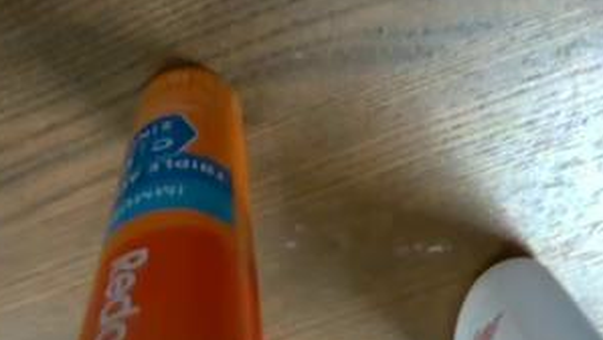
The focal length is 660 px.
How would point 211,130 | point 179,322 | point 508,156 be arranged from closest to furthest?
1. point 179,322
2. point 211,130
3. point 508,156

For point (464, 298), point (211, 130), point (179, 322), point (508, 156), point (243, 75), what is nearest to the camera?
point (179, 322)

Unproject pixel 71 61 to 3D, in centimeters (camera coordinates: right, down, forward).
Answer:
(-5.8, -2.7, 16.0)

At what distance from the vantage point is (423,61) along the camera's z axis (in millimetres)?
173

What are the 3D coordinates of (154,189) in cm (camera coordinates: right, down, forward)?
(-2.6, 0.3, 11.5)

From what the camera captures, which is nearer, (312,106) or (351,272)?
(312,106)

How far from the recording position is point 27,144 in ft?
0.554

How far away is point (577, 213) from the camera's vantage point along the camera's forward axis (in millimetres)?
201

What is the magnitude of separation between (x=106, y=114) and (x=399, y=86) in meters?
0.077

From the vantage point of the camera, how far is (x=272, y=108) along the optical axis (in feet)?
0.568

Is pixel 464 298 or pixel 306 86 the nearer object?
pixel 306 86

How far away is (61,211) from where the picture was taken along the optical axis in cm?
18.0

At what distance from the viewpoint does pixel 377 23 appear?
0.166m

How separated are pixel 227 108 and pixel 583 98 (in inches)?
3.76

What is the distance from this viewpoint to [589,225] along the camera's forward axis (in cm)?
20.3

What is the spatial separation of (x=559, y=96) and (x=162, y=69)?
4.11 inches

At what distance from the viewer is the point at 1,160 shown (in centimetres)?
17.0

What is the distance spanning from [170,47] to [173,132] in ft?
0.120

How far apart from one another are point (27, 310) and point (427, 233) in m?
0.124

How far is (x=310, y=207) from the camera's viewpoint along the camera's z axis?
0.619 ft

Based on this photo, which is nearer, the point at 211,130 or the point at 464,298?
the point at 211,130

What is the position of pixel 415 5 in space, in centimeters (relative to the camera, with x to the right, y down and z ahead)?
(2.7, -4.0, 16.6)
